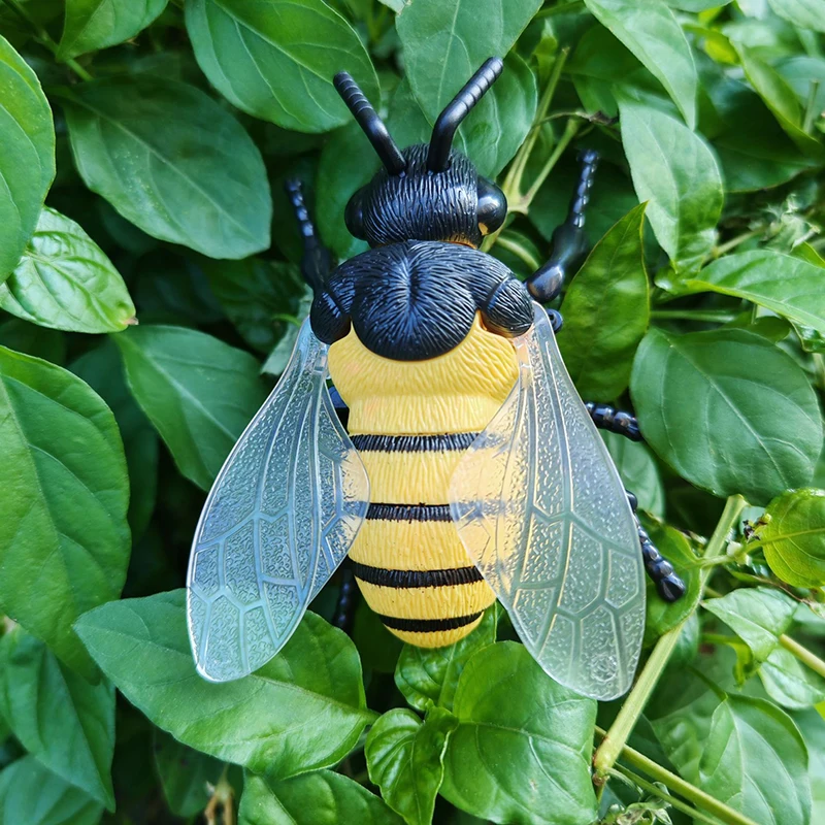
- how far is it the plastic bee figurine near x=430, y=444 to the broad green leaf near x=239, y=710
(in mm) A rough figure will do.
- about 80 mm
- what's the real distance the transparent wing near x=556, y=527 to the plant stem near x=657, y=659
(in mm) A rough figure will do.
- about 53 mm
- What's the minimum gripper opening that fits around the bee's right wing near x=273, y=521 in mm? A rough figure will do.
- about 38 mm
- How long do you think the transparent wing near x=556, y=527 is in mm? A rough figure will do.
- about 95 mm
- How wide should I open the fingers to get around the plastic bee figurine near x=430, y=444 in mm? A rough figure will do.
- about 99 mm
